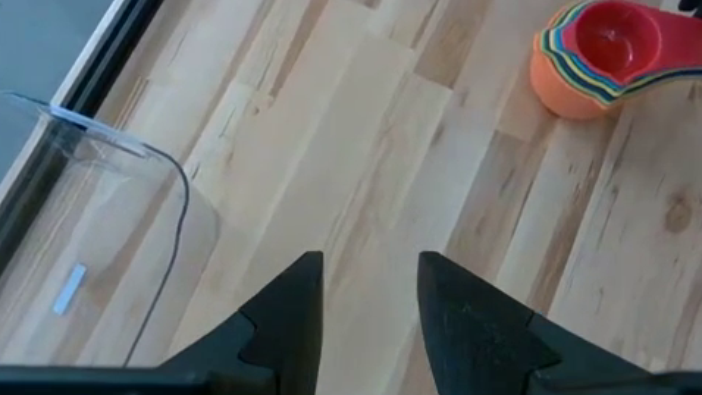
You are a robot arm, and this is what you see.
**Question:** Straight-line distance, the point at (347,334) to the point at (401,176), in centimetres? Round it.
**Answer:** 13 cm

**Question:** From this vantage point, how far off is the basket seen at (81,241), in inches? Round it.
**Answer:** 15 in

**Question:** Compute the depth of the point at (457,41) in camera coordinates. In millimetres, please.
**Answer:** 414 mm

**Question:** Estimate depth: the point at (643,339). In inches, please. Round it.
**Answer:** 14 in

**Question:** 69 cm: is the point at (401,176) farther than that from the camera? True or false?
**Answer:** false

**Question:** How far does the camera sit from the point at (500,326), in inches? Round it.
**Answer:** 3 in

